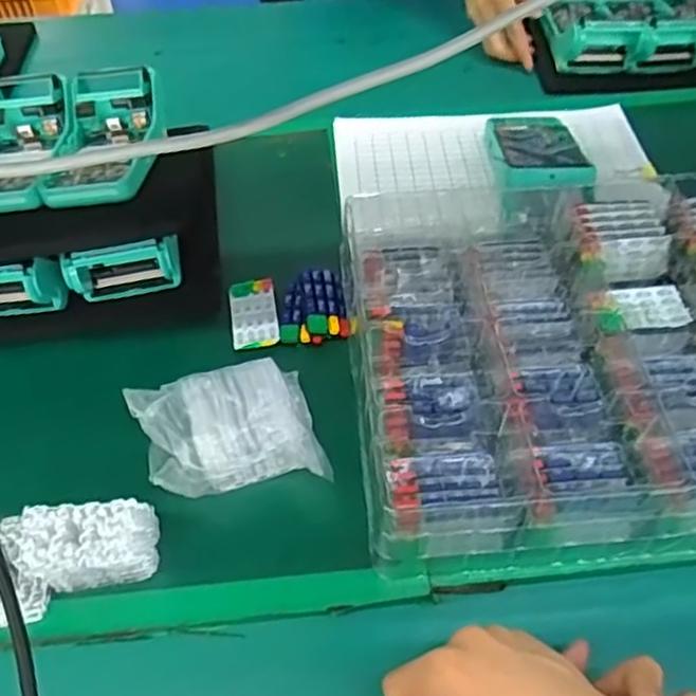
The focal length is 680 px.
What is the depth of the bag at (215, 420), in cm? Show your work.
Opposite edges: (148, 456), (312, 418)
Real size ≈ 11.4 cm
Apparent size = √((312 - 148)² + (456 - 418)²) = 168 px
Depth = focal length · real size / apparent size = 680 · 11.4 / 168 = 46.1 cm
